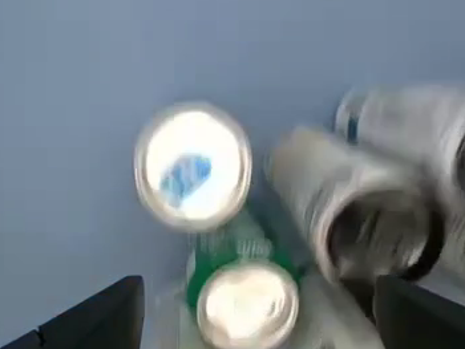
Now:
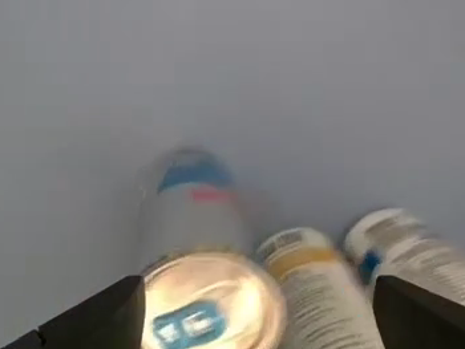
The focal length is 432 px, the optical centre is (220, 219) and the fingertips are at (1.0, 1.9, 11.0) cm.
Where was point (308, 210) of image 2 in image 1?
[297, 107]
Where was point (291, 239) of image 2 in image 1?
[290, 135]
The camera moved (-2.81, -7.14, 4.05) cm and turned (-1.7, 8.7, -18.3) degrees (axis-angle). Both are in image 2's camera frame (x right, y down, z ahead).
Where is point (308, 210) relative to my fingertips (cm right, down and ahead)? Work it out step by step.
Match in image 1: (297, 107)
Lens distortion: small
Without the rotation = (297, 107) rotated by (1.7, -8.7, 18.3) degrees = (265, 115)
Shift in y = 115 - 210 = -95 px
Pixels from centre = 115 - 219 = -104 px
Depth = (focal length * move down - pixels from centre * move ahead) / shift = (432 * (-7.14) - (-104) * 4.05) / (-95) = (-3084.48 - (-421.2)) / (-95) = -2663.28 / (-95) = 28.0 cm
Right of the camera = (x - centre x) * depth / focal length = (308 - 220) * 28.0 / 432 = 5.7 cm
Down from the camera = (y - centre y) * depth / focal length = (210 - 219) * 28.0 / 432 = -0.6 cm
Offset = (right, down, depth) - fingertips = (5.7, -0.6, 28.0) - (1.0, 1.9, 11.0) = (4.7, -2.5, 17.0) cm
Would closing now pinch that exact spot? no
